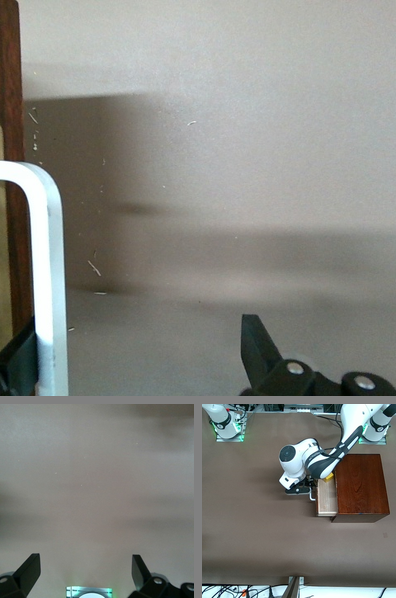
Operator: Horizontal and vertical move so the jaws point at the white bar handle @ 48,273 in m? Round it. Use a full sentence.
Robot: Relative to where the gripper currently aims, the white bar handle @ 48,273 lies 0.04 m to the left and 0.04 m up.
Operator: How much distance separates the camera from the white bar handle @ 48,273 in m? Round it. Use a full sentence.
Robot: Relative to the camera, the white bar handle @ 48,273 sits at a depth of 0.12 m.
